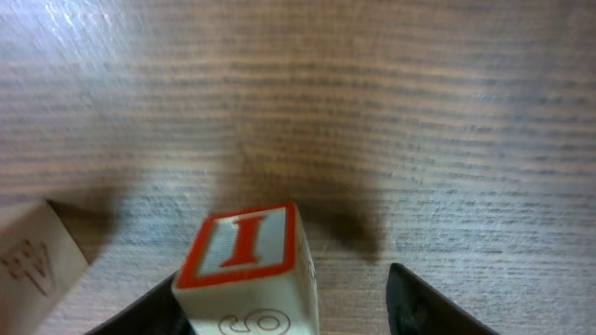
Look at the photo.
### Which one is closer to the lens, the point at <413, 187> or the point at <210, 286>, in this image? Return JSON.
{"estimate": "point at <210, 286>"}

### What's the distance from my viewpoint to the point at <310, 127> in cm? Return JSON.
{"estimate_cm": 8.2}

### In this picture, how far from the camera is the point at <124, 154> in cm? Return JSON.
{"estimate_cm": 8.6}

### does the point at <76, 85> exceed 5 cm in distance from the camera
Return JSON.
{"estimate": true}

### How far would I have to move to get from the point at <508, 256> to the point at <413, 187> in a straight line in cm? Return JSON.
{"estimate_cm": 4.6}

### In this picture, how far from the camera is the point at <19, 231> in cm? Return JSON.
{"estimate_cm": 8.4}

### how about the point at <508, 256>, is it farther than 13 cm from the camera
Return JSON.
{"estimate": false}

